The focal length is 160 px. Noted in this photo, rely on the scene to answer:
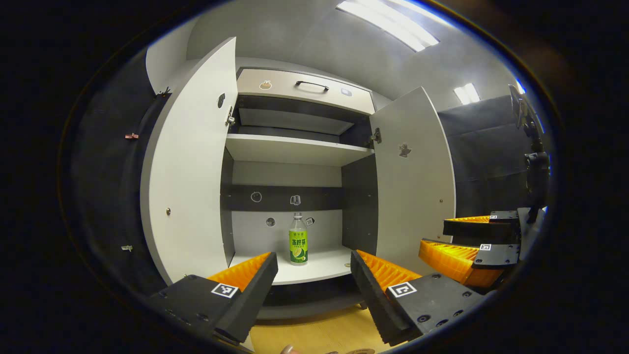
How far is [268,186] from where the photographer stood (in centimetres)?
63.5

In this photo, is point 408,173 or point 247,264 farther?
point 408,173

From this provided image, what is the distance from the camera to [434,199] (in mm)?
288

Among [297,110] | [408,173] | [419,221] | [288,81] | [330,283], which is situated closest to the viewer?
[419,221]

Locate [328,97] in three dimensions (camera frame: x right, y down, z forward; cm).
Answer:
(5.1, -32.2, 48.2)

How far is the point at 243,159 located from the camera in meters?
0.59

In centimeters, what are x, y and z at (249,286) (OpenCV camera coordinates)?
(-4.6, 8.8, 8.0)

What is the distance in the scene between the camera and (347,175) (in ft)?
2.35

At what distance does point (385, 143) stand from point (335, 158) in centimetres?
21.8

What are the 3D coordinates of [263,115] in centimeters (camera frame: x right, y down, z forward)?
(-19.9, -28.1, 55.1)

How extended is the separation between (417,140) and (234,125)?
0.57m

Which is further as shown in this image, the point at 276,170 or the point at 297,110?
the point at 276,170

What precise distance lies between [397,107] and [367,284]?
513 mm

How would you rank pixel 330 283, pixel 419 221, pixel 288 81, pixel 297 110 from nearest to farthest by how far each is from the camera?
pixel 419 221 < pixel 288 81 < pixel 297 110 < pixel 330 283

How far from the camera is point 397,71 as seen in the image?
1.39 metres

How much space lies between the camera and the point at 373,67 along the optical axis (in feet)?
4.77

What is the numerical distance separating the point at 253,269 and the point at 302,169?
607mm

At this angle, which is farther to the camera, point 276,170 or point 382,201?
point 276,170

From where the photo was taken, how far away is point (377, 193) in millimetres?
503

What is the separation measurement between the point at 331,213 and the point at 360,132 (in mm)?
427

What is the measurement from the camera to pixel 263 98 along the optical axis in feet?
1.40

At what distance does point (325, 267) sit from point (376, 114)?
0.64 m

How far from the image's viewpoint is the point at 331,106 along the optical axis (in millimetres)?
496
